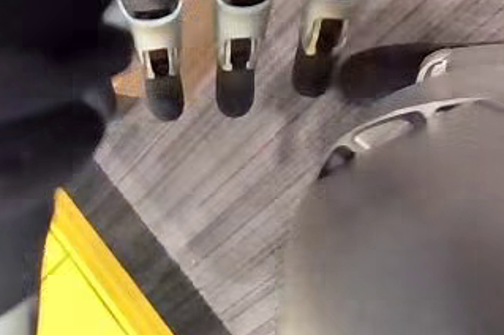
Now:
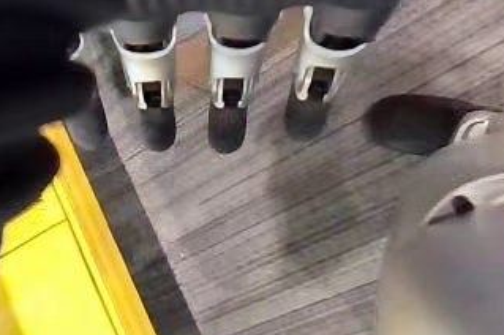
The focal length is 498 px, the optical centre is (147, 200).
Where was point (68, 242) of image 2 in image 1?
[74, 277]
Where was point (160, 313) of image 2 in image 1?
[184, 324]
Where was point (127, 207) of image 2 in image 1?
[130, 228]
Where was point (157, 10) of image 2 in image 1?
on the gripper
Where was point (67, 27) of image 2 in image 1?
on the gripper
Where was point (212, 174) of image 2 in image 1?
[204, 175]
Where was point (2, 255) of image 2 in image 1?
hidden
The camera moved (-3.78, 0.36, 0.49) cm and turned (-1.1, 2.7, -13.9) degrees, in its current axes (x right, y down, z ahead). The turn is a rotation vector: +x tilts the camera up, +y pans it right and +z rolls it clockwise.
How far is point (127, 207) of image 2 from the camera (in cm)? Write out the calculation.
Same point in image 1: (130, 228)
Lens distortion: small
With the camera's turn undone = (130, 228) rotated by (1.1, -2.7, 13.9) degrees = (102, 211)
Disparity in x = 102 - 127 = -25 px
Pixels from centre = 102 - 147 = -45 px
Depth = (focal length * move right - pixels from centre * move ahead) / disparity = (498 * (-3.78) - (-45) * 0.49) / (-25) = (-1882.44 - (-22.05)) / (-25) = -1860.39 / (-25) = 74.4 cm
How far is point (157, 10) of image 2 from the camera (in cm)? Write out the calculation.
Same point in image 1: it moves with the camera, so can't triangulate
Depth by eye ≈ 8.5 cm
